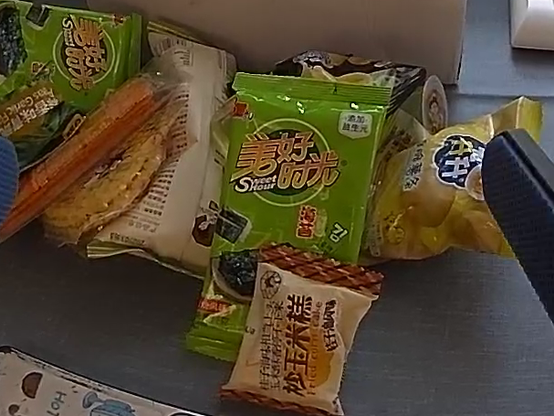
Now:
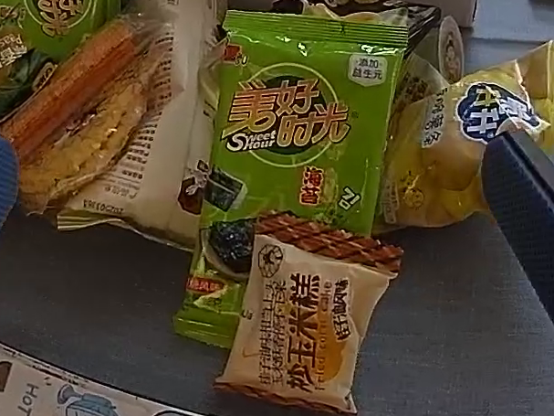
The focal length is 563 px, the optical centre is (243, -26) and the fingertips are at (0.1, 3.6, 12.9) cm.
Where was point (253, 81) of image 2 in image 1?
[257, 134]
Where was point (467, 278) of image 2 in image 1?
[442, 304]
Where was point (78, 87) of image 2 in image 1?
[105, 136]
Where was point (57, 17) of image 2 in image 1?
[83, 73]
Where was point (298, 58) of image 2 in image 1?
[296, 114]
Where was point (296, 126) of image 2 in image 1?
[294, 171]
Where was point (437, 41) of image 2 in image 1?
[421, 98]
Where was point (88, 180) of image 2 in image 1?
[115, 216]
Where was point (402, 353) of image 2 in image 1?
[383, 367]
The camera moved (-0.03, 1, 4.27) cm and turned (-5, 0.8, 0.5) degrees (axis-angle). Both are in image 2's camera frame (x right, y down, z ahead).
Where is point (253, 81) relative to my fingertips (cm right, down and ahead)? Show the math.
Same point in image 1: (257, 134)
Lens distortion: small
Without the rotation = (257, 134) rotated by (5, -0.8, -0.5) degrees = (250, 82)
Parallax in x = 250 - 253 = -3 px, too small to triangulate
Depth by eye ~ 22.9 cm
Right of the camera = (x - centre x) * depth / focal length = (253 - 243) * 22.9 / 563 = 0.4 cm
Down from the camera = (y - centre y) * depth / focal length = (81 - (-26)) * 22.9 / 563 = 4.4 cm
Offset = (right, down, depth) - fingertips = (0.4, 4.4, 22.9) - (0.1, 3.6, 12.9) = (0.3, 0.8, 10.0) cm
Is that point where the fingertips would close? no
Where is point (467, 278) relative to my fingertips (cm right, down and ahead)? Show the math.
Same point in image 1: (442, 304)
Lens distortion: too large to triangulate
Depth by eye ~ 21.3 cm
Right of the camera ~ 10.1 cm
Down from the camera ~ 13.7 cm
Offset = (right, down, depth) - fingertips = (10.1, 13.7, 21.3) - (0.1, 3.6, 12.9) = (10.0, 10.1, 8.4) cm
Is that point where the fingertips would close? no
